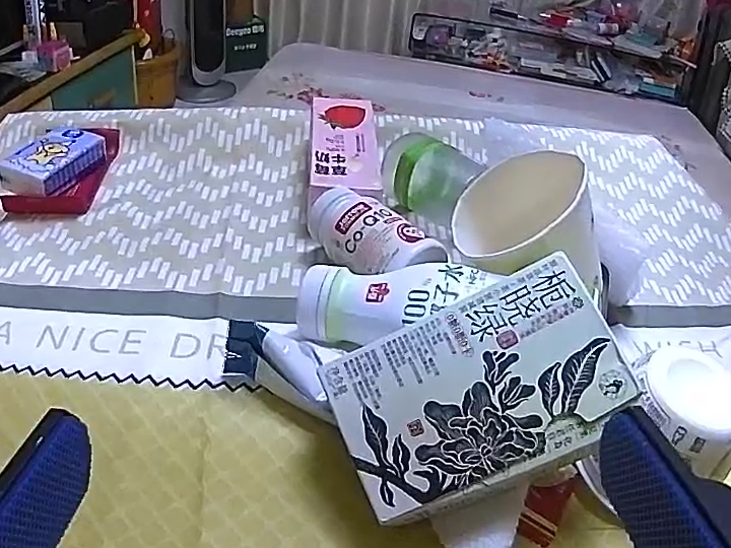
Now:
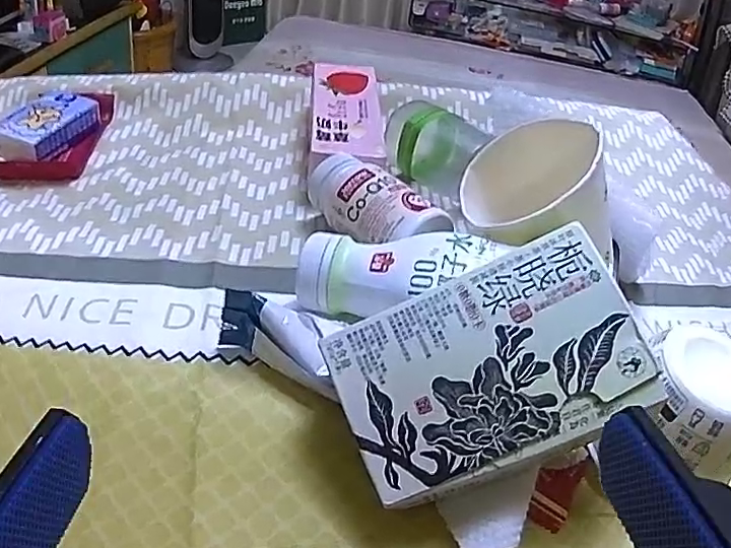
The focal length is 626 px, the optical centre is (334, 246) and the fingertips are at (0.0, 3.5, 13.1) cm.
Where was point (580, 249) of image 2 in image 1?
[564, 278]
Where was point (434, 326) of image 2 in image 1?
[424, 353]
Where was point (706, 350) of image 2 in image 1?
[689, 370]
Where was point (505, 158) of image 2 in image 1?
[494, 190]
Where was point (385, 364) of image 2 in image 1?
[379, 390]
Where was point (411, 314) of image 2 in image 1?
[404, 342]
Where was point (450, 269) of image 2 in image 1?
[442, 298]
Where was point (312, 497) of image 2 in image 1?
[313, 517]
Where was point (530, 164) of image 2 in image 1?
[518, 196]
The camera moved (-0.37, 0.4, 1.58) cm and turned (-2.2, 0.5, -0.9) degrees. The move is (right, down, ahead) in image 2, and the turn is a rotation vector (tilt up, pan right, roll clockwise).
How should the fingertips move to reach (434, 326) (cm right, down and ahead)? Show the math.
Match in image 1: (424, 353)
Lens distortion: too large to triangulate
Estimated depth ≈ 24.0 cm
Right of the camera = (x - centre x) · depth / focal length = (434 - 334) · 24.0 / 626 = 3.8 cm
Down from the camera = (y - centre y) · depth / focal length = (326 - 246) · 24.0 / 626 = 3.1 cm
Offset = (right, down, depth) - fingertips = (3.8, 3.1, 24.0) - (0.0, 3.5, 13.1) = (3.8, -0.4, 10.9) cm
Is that point where the fingertips would close? no
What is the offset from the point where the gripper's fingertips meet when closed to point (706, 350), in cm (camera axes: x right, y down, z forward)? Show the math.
Match in image 1: (689, 370)
Lens distortion: too large to triangulate
Estimated depth ≈ 24.4 cm
Right of the camera ≈ 16.8 cm
Down from the camera ≈ 4.7 cm
Offset = (right, down, depth) - fingertips = (16.8, 4.7, 24.4) - (0.0, 3.5, 13.1) = (16.8, 1.2, 11.3) cm
Is that point where the fingertips would close? no
